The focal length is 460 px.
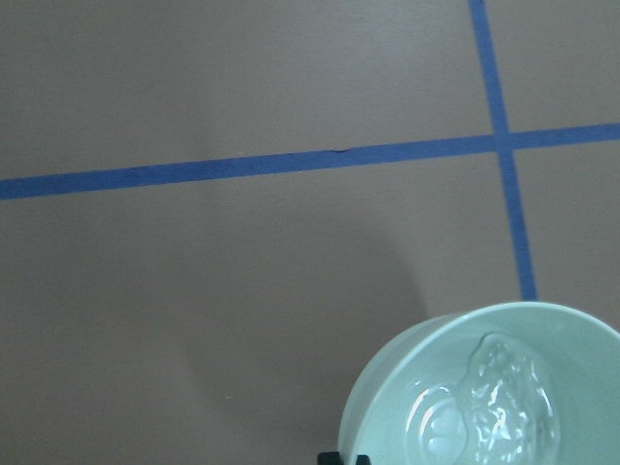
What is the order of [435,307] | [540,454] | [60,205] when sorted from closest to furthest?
1. [540,454]
2. [60,205]
3. [435,307]

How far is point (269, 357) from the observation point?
24.0 centimetres

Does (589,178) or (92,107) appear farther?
(589,178)

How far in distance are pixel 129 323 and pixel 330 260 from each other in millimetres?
108

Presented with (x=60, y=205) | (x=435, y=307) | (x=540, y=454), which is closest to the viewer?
(x=540, y=454)

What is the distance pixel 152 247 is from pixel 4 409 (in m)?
0.104

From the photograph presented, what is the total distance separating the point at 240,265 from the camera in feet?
0.788

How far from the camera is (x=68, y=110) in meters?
0.233

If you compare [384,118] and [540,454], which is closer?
[540,454]

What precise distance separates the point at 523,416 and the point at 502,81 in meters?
0.181

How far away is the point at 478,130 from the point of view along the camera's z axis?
0.859ft

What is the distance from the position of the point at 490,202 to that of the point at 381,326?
95 millimetres

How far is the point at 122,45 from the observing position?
0.238 metres

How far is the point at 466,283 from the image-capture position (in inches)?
10.10

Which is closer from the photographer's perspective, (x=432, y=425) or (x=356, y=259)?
(x=432, y=425)

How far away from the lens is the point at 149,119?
23.8 cm

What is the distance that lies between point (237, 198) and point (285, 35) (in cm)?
9.3

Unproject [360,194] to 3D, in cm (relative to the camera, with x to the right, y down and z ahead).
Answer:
(2.8, -2.1, 25.1)

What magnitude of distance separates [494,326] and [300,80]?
158 mm

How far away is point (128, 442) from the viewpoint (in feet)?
0.750

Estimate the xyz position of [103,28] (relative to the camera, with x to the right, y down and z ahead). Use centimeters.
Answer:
(-10.7, -10.5, 23.7)

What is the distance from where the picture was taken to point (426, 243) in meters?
0.254

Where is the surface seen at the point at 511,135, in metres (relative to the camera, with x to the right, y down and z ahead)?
(0.116, -0.056, 0.264)
